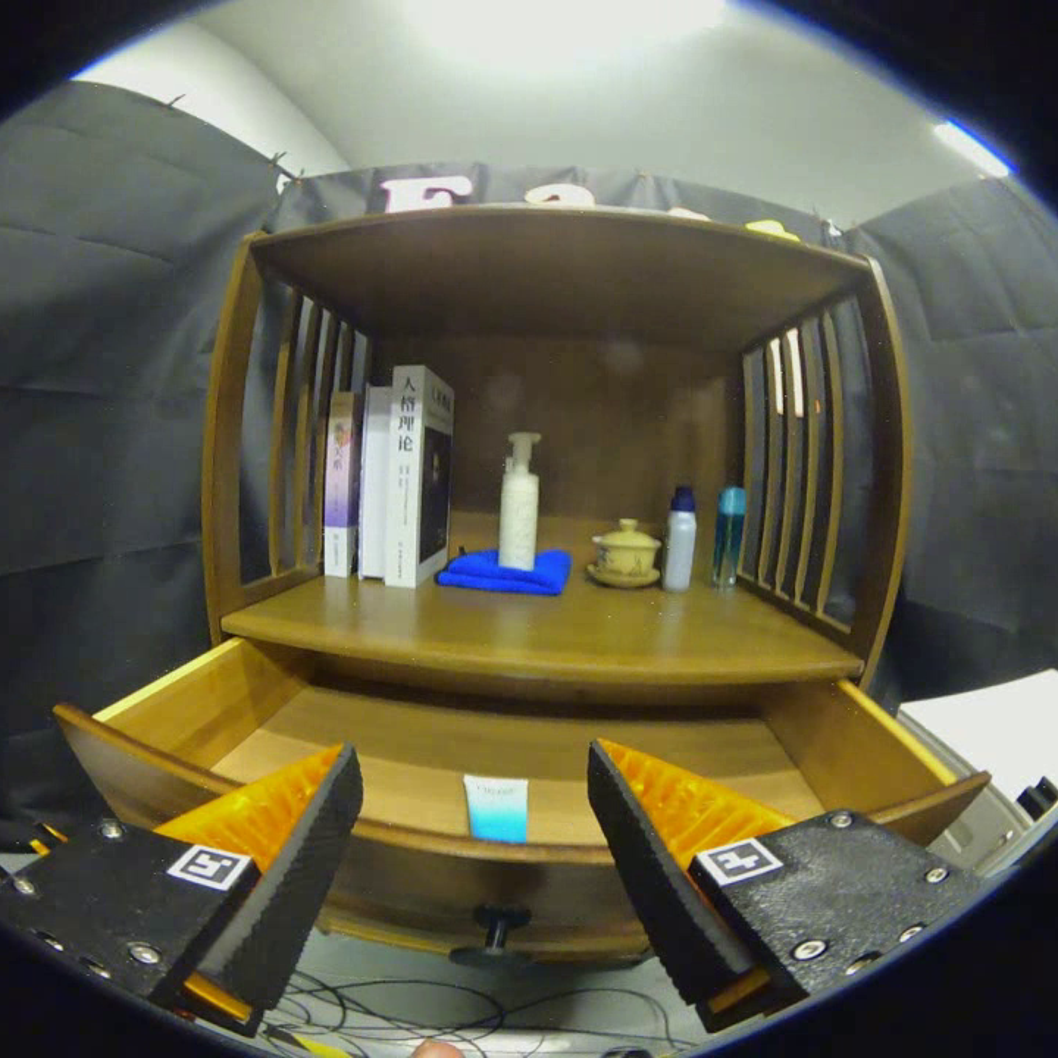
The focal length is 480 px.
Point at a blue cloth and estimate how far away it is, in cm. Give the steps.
Location: (478, 575)
Opposite edges: (441, 572), (569, 572)
Size in the image = 569 - 441 = 128 px
Real size ≈ 14.8 cm
Distance from the camera = focal length × real size / size in the image = 480 × 14.8 / 128 = 55.5 cm
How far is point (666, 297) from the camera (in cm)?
42.9
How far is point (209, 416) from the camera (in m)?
0.33
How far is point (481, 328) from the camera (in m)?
0.60
